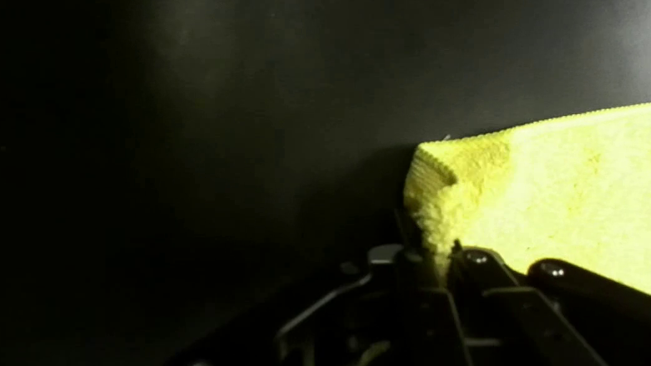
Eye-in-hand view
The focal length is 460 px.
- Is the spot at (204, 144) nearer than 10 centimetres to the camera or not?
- No
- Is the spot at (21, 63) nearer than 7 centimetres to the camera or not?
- No
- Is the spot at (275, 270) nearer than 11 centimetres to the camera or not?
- No
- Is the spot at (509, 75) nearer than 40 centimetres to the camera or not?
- Yes
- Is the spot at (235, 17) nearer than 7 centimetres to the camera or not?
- No
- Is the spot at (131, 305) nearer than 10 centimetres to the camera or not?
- No
